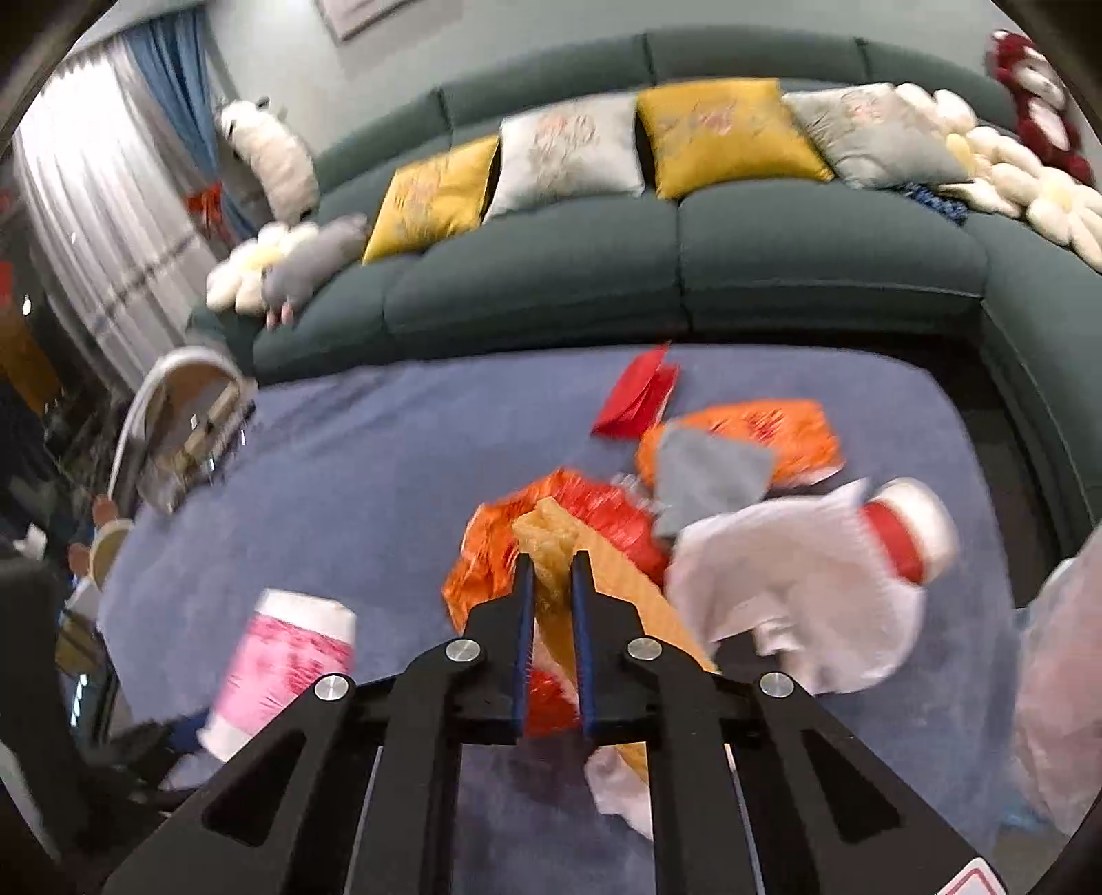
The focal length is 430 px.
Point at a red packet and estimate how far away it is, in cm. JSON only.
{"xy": [634, 400], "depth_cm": 32.4}
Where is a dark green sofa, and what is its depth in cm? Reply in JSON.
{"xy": [689, 276], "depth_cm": 71.7}
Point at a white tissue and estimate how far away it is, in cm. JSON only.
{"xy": [793, 593], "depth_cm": 17.1}
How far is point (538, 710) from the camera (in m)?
0.171
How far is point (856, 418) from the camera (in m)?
0.276
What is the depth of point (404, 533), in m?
0.337
